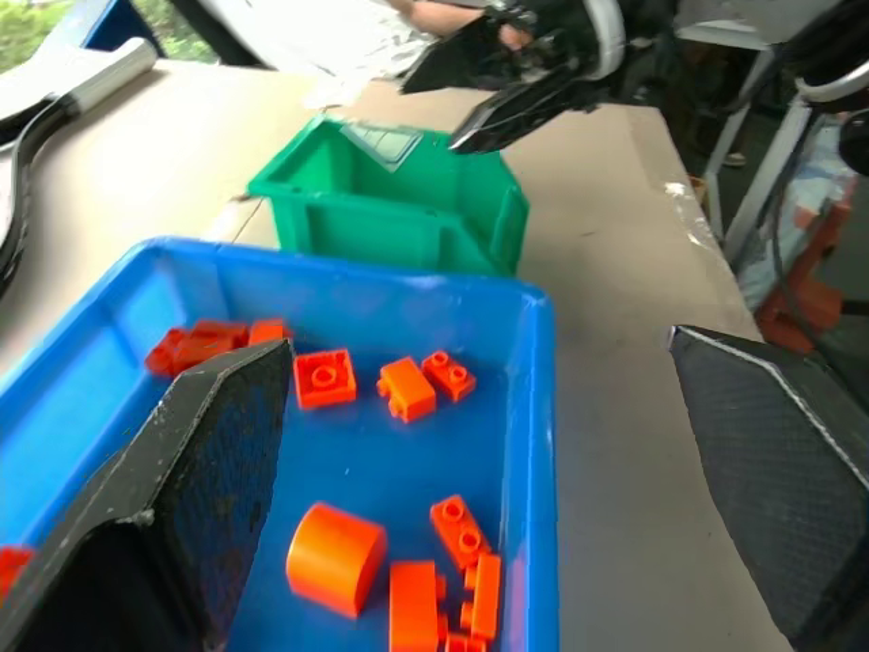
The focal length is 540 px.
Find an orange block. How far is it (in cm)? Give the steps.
Pixel: (336, 556)
Opposite edges: (315, 601), (352, 515)
Span in the image = √((352 − 315)² + (601 − 515)²) = 94 px
Actual span ≈ 3.6 cm
Distance from the camera = focal length × actual span / span in the image = 540 × 3.6 / 94 = 20.7 cm
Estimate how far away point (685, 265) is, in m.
0.402
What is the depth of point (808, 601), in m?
0.064
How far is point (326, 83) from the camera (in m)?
0.628
